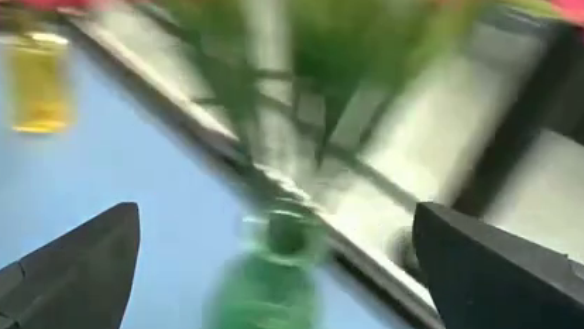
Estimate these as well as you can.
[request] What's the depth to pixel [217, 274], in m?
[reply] approx. 0.395 m
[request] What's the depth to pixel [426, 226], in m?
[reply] approx. 0.106 m
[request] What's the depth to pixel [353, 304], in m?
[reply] approx. 0.404 m
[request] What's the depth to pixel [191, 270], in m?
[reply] approx. 0.392 m
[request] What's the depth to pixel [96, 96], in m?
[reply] approx. 0.540 m
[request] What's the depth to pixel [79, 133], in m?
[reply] approx. 0.485 m
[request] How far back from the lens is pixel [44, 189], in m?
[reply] approx. 0.418 m
